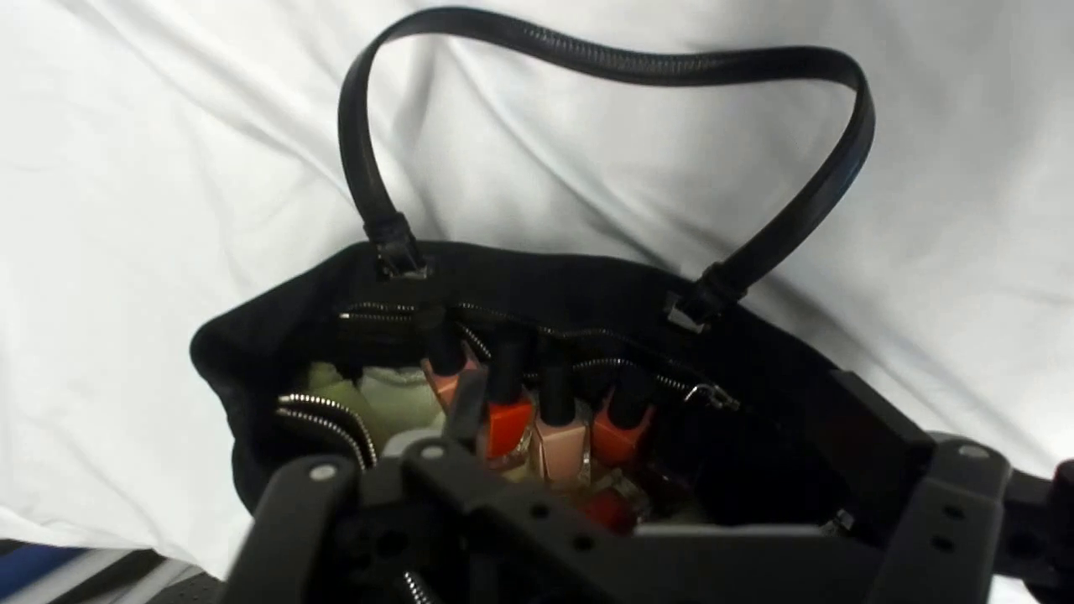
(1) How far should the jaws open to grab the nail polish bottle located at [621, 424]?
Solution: about 2.4 centimeters
